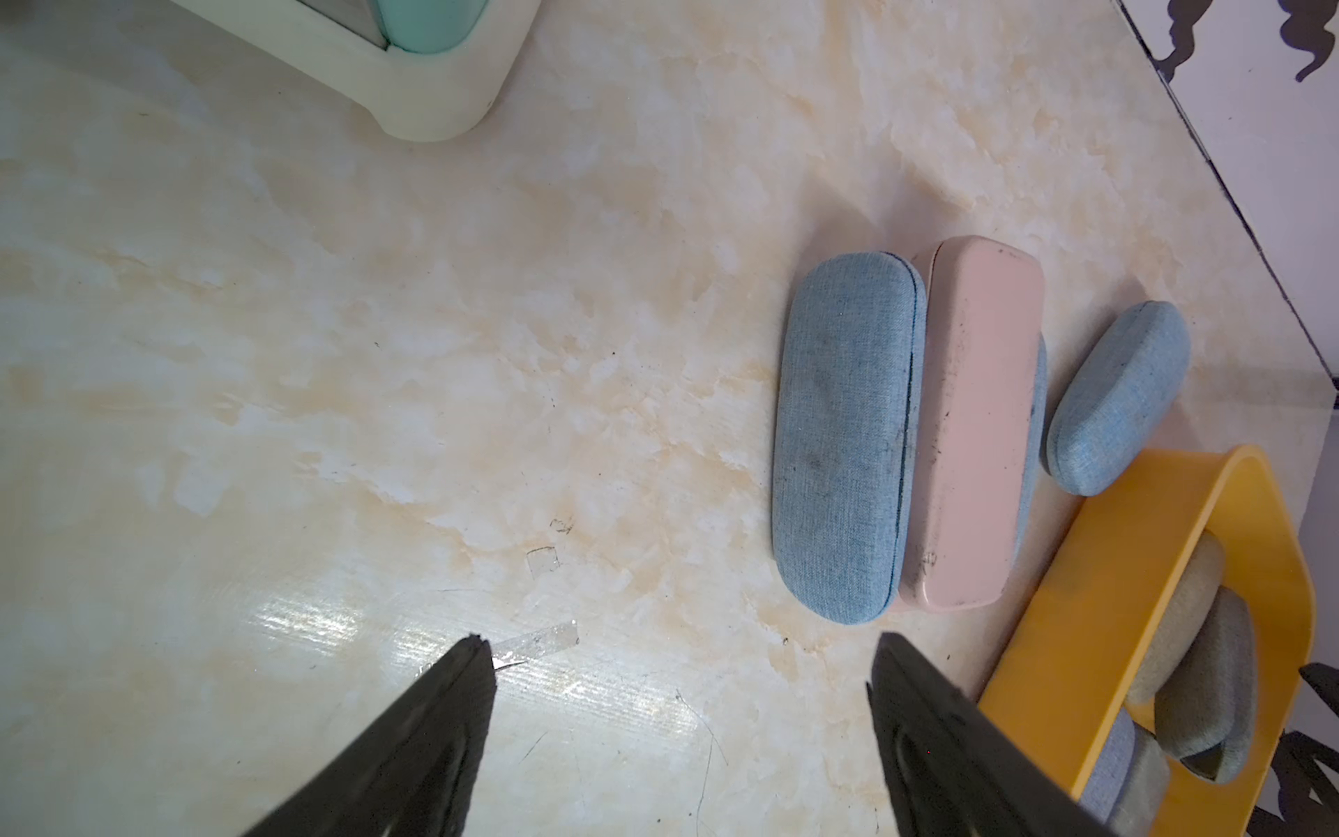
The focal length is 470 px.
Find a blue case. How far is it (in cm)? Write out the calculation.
Location: (848, 405)
Endpoints: (829, 618), (862, 253)
Span in the image = √((862 − 829)² + (618 − 253)²) = 366 px
Actual span ≈ 15.0 cm
Distance from the camera = focal length × actual span ÷ span in the image = 470 × 15.0 ÷ 366 = 19.3 cm
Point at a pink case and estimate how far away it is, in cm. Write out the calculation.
Location: (983, 280)
Endpoints: (965, 607), (980, 237)
Span in the image = √((980 − 965)² + (607 − 237)²) = 370 px
Actual span ≈ 15.5 cm
Distance from the camera = focal length × actual span ÷ span in the image = 470 × 15.5 ÷ 370 = 19.7 cm
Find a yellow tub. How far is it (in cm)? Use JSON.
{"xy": [1057, 687], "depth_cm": 28.5}
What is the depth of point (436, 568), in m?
0.182
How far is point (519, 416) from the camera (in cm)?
19.0
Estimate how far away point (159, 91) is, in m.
0.143
